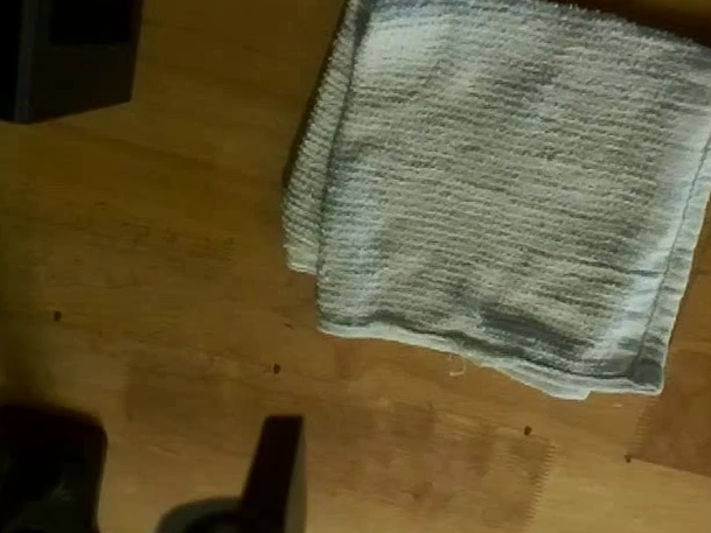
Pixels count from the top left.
If the image were rotated by four quarter turns, would the cloth seen at (520, 188) sit on the left or right? right
Which way should the camera turn, right or left, for the cloth seen at (520, 188) to still be visible after whatever is at the centre of the current view has left the frame? right
